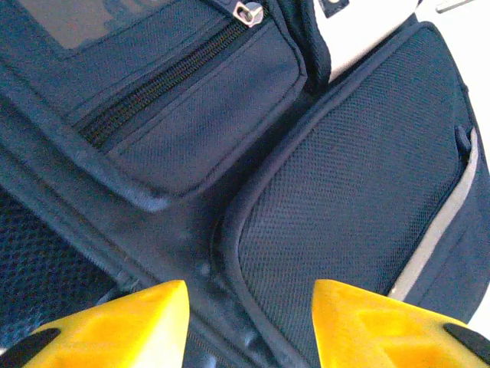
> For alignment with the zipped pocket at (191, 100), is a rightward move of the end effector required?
no
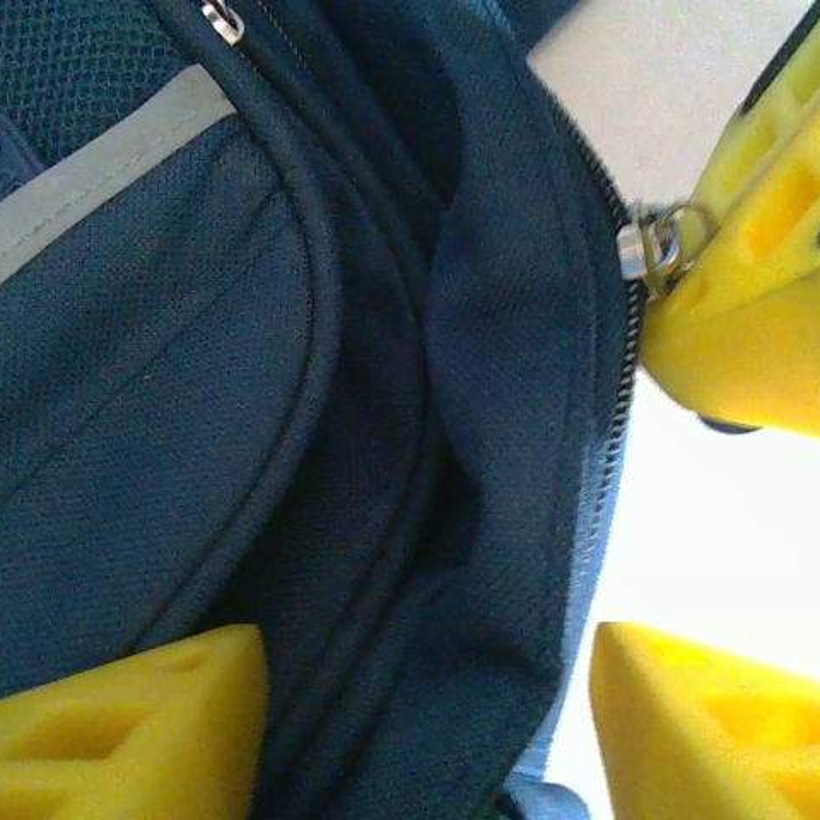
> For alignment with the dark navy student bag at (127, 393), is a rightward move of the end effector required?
no
